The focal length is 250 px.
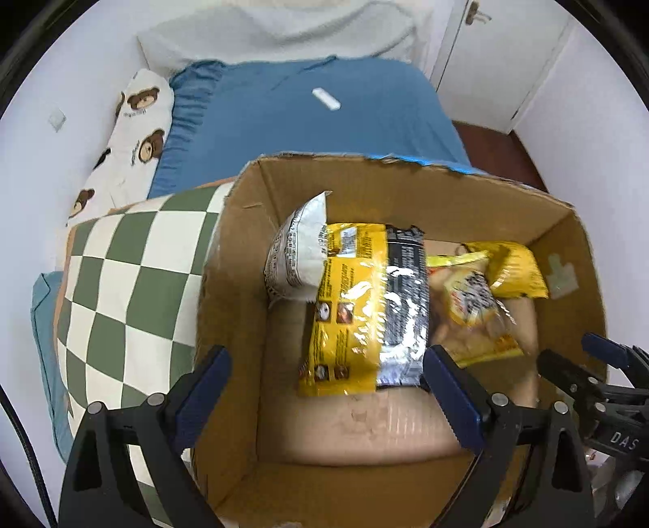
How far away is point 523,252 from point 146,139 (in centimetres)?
113.0

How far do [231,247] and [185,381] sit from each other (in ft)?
0.334

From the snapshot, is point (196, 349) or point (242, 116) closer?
point (196, 349)

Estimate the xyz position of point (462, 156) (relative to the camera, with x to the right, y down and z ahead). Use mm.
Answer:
(491, -418, 720)

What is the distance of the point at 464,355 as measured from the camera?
0.588 feet

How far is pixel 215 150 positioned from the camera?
2.365 feet

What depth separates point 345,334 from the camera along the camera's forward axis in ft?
0.616

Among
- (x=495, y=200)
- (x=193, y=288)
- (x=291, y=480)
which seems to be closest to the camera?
(x=291, y=480)

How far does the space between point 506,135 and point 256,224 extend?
2251 mm

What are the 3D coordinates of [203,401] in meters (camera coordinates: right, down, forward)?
(-0.045, 0.047, 0.075)

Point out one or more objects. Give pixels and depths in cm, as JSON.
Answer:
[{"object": "blue bed", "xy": [325, 122], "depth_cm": 75.8}, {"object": "checkered pillow", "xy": [122, 284], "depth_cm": 23.0}, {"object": "open cardboard box", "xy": [406, 191], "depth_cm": 18.7}, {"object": "white packet", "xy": [296, 252], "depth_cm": 18.3}, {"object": "yellow packet", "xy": [353, 309], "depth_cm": 19.1}]

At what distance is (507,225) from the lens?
0.207 m

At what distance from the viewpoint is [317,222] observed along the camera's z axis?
19.3cm

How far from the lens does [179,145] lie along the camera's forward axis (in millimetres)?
726

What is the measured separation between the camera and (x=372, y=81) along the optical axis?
0.826 metres

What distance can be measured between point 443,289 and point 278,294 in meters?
0.142

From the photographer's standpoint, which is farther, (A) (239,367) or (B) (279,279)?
(B) (279,279)

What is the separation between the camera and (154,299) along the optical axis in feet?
0.742
